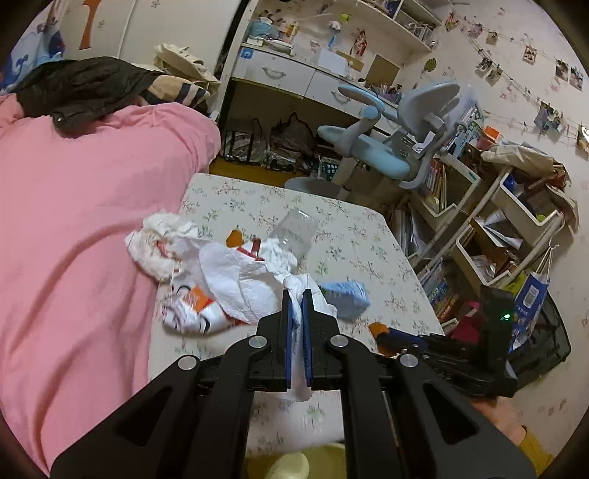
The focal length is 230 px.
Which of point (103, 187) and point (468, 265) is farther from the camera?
point (468, 265)

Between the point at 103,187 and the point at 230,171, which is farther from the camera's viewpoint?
the point at 230,171

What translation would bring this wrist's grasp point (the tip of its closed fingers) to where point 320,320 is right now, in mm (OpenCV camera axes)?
(13, 2, -34)

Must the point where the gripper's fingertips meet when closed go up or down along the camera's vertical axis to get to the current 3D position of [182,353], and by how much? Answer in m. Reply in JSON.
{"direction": "down", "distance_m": 0.089}

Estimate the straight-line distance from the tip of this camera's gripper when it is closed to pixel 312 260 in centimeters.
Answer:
26.7

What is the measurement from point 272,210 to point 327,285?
0.746 ft

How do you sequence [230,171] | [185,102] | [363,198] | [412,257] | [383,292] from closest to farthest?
[383,292]
[185,102]
[412,257]
[363,198]
[230,171]

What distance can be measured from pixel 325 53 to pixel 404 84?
2.291 feet

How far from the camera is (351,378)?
0.059 metres

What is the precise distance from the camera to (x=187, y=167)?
451mm

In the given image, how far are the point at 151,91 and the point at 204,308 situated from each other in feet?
2.230

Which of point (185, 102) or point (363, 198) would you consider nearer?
point (185, 102)

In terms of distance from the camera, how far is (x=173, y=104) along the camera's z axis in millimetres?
518

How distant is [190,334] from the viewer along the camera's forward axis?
0.223 meters

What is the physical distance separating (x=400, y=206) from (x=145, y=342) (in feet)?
3.971

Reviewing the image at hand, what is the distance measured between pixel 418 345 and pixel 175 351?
265 millimetres

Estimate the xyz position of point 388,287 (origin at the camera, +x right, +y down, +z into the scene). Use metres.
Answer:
(0.187, 0.095, 0.410)

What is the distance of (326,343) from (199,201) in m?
0.376

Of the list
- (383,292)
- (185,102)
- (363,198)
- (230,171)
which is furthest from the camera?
(230,171)

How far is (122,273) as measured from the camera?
0.204m

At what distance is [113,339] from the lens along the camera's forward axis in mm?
151

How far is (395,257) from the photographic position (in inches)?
19.49

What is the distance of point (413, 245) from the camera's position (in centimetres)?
102.5

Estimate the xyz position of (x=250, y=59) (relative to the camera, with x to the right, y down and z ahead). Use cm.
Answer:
(-21.5, -91.7, 87.1)

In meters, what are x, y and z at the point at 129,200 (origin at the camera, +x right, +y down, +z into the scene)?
(-0.244, -0.057, 0.271)

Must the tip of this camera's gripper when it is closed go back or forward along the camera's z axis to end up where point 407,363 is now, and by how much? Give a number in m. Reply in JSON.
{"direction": "back", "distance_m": 0.068}

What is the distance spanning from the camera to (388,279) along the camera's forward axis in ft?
1.409
